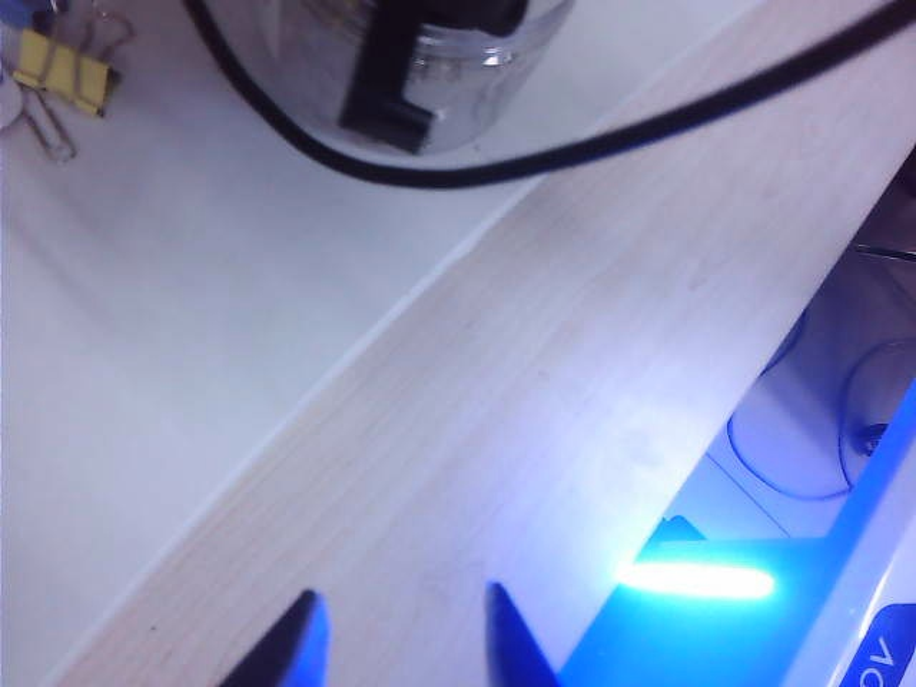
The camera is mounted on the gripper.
Input: Which side would I find the yellow clip at pixel (78, 78) on relative to my fingers, left or right?
Output: left
Input: How far off is the yellow clip at pixel (78, 78) from whoever took this picture (cm)? A rough figure will do.
Output: 20
Input: In the gripper's own frame, where vertically is the yellow clip at pixel (78, 78) compared with the gripper's line of pointing (cm)? A rough figure will do. Count down as positive.
Output: -5
